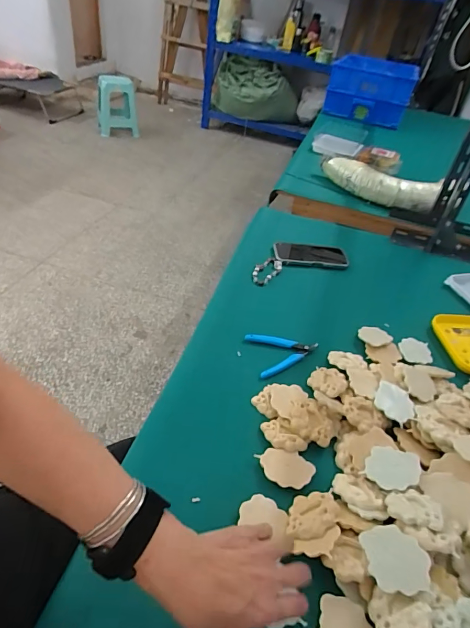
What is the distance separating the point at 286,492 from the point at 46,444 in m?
0.301

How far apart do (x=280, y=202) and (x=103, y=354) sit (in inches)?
35.18

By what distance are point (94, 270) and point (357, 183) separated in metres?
1.300

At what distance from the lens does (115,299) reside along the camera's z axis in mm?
1819

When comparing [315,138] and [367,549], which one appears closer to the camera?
[367,549]

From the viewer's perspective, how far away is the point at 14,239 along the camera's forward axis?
6.648ft

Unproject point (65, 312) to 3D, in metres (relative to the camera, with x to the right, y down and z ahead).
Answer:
(-0.731, -0.006, 1.712)

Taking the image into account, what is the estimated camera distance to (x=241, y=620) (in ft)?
1.012

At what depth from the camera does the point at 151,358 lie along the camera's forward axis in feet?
5.143

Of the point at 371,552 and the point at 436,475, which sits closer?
the point at 371,552

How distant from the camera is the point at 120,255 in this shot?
2082mm

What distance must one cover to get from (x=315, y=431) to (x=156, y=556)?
0.949 ft

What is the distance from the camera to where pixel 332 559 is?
0.405 m

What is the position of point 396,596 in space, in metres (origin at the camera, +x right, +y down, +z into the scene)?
(0.155, 0.269, 0.380)

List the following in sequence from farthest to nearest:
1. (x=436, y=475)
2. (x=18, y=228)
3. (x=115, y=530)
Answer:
1. (x=18, y=228)
2. (x=436, y=475)
3. (x=115, y=530)

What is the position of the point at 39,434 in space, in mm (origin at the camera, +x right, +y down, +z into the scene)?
(-143, 89, 292)

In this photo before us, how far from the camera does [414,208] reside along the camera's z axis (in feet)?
3.794

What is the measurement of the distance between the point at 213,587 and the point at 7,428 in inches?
7.78

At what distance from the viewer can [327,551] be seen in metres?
0.407

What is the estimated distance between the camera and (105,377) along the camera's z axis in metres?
1.473

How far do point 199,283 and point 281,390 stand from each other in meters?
1.412

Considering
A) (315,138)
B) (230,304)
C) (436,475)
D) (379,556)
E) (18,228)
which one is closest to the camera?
(379,556)

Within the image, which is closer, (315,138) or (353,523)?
(353,523)
